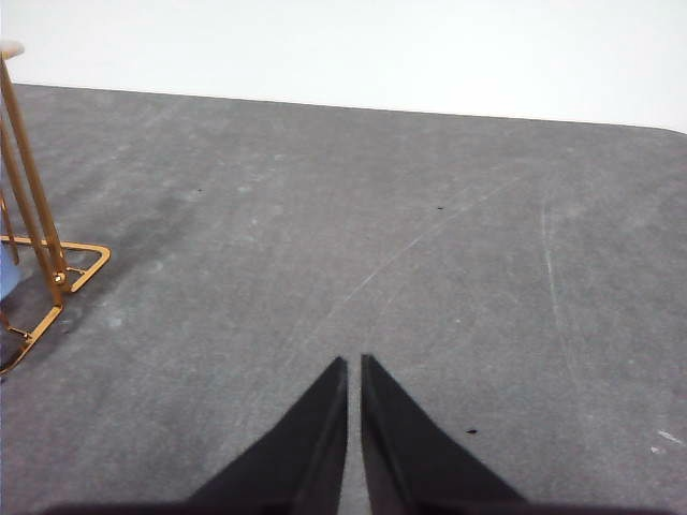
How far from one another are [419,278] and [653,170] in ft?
1.242

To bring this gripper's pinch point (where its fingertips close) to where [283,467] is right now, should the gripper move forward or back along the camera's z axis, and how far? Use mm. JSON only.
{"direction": "back", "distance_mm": 49}

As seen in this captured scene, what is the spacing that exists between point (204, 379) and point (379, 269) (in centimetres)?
15.1

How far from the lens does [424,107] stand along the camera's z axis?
69.3 cm

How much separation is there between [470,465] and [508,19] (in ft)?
2.214

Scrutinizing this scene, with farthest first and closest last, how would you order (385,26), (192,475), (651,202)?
(385,26) > (651,202) > (192,475)

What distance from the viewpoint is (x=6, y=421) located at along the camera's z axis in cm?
23.7

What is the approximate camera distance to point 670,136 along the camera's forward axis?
0.664m

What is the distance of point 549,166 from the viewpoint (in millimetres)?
548

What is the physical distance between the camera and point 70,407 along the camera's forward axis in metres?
0.246

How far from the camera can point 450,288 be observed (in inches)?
13.72

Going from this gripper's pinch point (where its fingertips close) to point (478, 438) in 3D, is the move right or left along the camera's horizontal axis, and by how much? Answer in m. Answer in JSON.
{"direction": "right", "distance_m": 0.062}

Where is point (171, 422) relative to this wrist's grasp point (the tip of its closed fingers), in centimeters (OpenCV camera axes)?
(-9.1, 5.3, 11.9)

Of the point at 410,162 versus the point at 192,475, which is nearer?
the point at 192,475

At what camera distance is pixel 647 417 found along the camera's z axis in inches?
10.28

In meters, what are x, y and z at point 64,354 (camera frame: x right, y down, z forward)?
(-0.163, 0.056, 0.275)

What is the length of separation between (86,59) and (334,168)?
0.435 metres

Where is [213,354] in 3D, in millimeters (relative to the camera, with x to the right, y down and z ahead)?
(-81, 58, 282)

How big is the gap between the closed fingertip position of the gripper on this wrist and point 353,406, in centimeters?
14.2

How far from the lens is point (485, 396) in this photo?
0.267m

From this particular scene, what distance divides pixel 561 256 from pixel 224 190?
0.992 feet

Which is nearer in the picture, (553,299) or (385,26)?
(553,299)

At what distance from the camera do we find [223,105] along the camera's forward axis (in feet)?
2.178

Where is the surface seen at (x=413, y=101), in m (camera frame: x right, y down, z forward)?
(0.088, -0.220, 0.689)

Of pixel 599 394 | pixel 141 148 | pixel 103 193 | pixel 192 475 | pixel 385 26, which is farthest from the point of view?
pixel 385 26

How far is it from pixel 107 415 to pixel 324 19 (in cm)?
56.5
